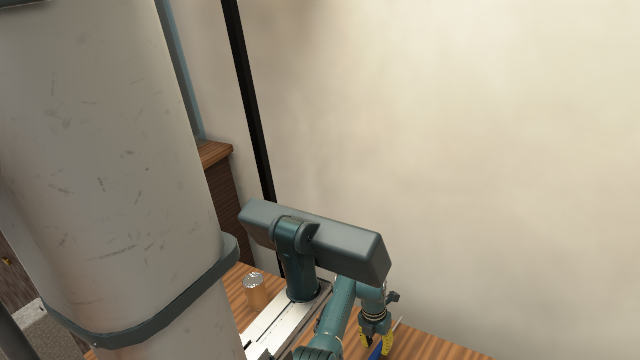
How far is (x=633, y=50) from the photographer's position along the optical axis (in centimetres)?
90.5

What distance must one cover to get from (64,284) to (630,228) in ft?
4.166

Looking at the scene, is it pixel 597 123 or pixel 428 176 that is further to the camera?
pixel 428 176

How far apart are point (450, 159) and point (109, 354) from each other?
1.112 metres

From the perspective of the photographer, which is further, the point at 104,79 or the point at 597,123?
the point at 597,123

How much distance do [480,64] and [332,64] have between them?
456 millimetres

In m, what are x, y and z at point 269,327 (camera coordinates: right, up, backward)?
(-0.066, -0.194, -0.547)

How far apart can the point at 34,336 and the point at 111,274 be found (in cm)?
106.7

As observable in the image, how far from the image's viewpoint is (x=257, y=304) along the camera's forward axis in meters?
1.384

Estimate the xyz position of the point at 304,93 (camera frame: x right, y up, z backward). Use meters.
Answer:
(-0.054, 0.301, -1.450)

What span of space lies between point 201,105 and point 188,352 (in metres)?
1.560

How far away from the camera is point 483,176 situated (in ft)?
4.055

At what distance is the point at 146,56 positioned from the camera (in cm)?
25.7

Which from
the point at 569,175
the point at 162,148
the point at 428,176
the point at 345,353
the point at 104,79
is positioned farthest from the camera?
the point at 428,176

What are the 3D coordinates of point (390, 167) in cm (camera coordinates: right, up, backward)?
(23.8, 4.2, -140.3)

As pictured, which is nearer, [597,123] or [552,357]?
[597,123]

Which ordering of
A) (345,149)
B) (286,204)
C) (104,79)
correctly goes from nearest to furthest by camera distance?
(104,79), (345,149), (286,204)

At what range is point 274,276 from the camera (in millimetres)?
1539

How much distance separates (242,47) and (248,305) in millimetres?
840

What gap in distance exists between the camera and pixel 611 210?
1.087 meters

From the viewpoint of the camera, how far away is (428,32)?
1.122m

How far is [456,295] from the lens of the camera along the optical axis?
1517 mm

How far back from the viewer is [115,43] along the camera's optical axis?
0.783 ft
